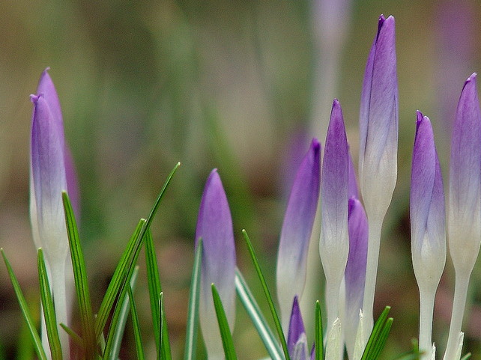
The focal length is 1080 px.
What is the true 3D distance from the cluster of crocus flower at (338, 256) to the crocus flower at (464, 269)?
About 28 mm apart.

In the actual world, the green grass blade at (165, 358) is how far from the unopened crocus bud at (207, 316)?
They're about 19 mm apart.

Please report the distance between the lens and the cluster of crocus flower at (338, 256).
Roughly 247 mm.

